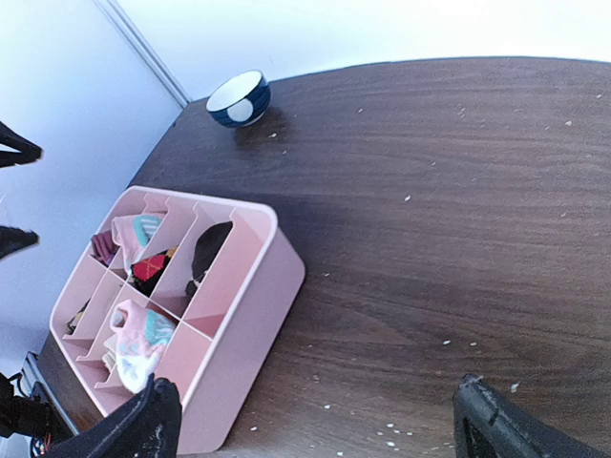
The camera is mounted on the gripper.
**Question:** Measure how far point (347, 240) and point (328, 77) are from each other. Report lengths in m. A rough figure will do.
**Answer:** Approximately 0.34 metres

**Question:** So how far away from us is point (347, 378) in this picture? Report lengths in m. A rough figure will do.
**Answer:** Approximately 0.25 metres

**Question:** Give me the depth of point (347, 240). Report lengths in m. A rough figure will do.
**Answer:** Approximately 0.32 metres

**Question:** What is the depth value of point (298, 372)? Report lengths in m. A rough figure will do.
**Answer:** Approximately 0.26 metres

